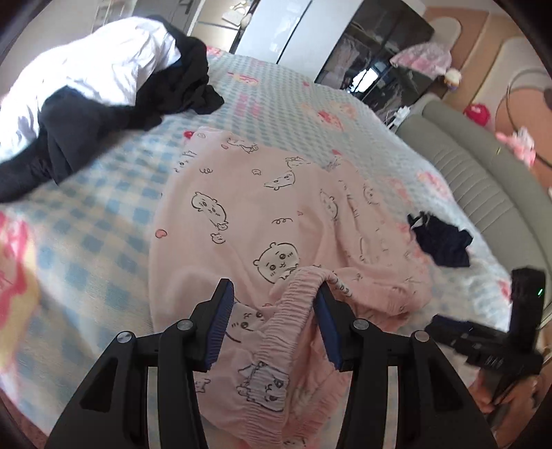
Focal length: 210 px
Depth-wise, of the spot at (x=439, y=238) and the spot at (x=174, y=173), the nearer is the spot at (x=174, y=173).
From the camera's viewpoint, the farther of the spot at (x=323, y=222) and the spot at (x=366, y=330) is the spot at (x=323, y=222).
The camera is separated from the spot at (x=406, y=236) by 15.0 inches.
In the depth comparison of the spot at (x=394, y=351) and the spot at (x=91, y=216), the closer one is the spot at (x=394, y=351).
